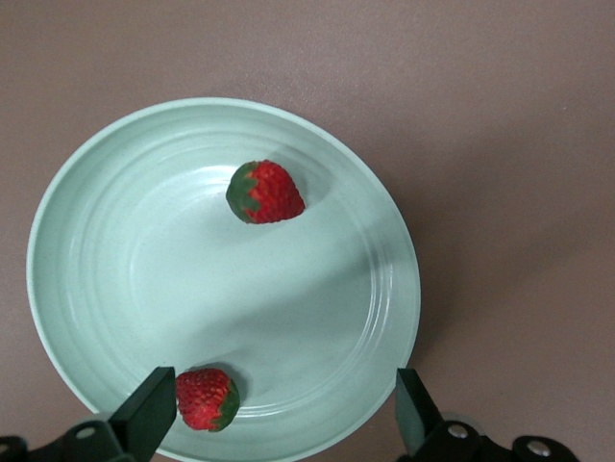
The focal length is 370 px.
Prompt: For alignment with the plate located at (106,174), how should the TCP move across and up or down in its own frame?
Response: 92 mm to the left, 90 mm up

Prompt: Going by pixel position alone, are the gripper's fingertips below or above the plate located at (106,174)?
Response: below

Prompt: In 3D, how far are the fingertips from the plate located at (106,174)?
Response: 132 mm

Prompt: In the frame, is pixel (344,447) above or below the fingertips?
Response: below

